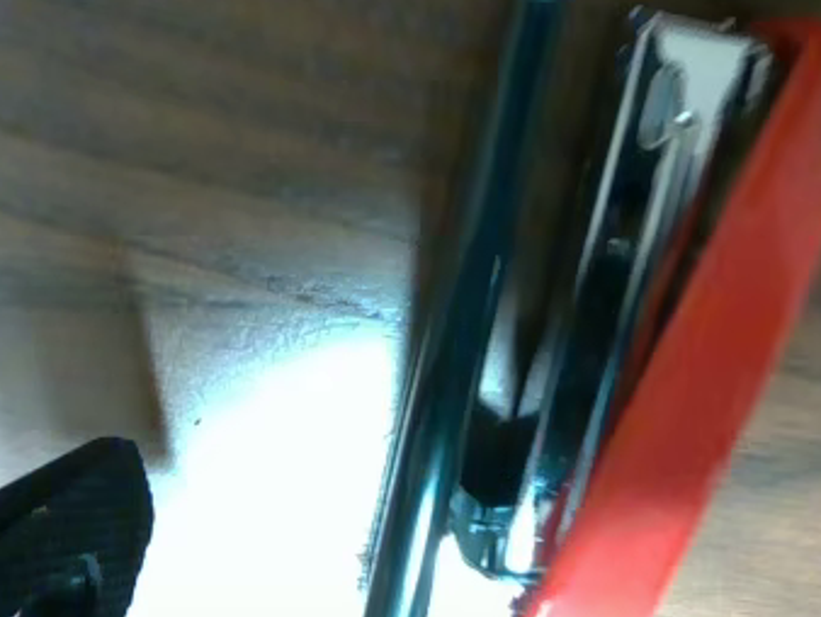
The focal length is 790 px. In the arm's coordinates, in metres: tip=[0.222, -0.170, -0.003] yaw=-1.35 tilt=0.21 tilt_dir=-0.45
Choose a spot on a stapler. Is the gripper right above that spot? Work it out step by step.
Stapler: pixel (564, 489)
Going straight down, the gripper lands at: (496, 486)
Gap right in the picture ≈ 0.007 m
Gap up in the picture ≈ 0.004 m
Picture right, in the arm's axes = (cos(yaw), sin(yaw)) = (cos(-1.35), sin(-1.35)) = (0.219, -0.976)
Picture up, in the arm's axes = (-sin(yaw), cos(yaw)) = (0.976, 0.219)
Move = gap right × picture right + gap up × picture up = 0.007 × (0.219, -0.976) + 0.004 × (0.976, 0.219) = (0.005, -0.006) m
Goal = tip + move = (0.222, -0.170) + (0.005, -0.006) = (0.227, -0.176) m
Length of the move = √(0.005² + (-0.006)²) = 0.008 m
Lined up (within 0.02 m)? 0.008 < 0.02, so yes
